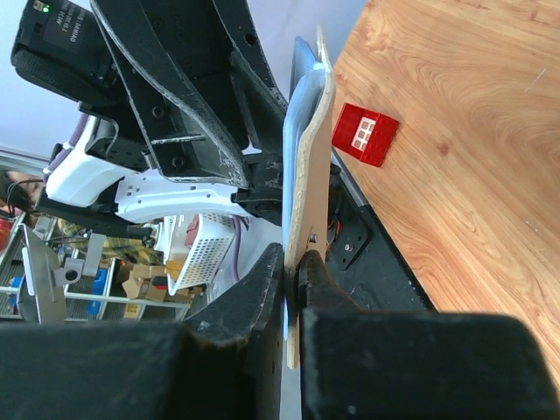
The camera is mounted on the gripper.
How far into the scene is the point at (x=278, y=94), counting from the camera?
approx. 7.6 in
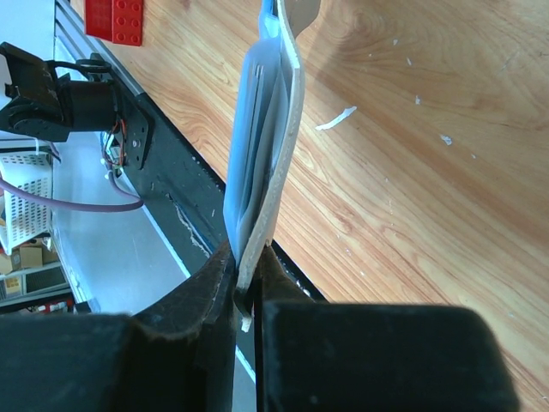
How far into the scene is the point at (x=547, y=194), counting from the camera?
approx. 6.4 in
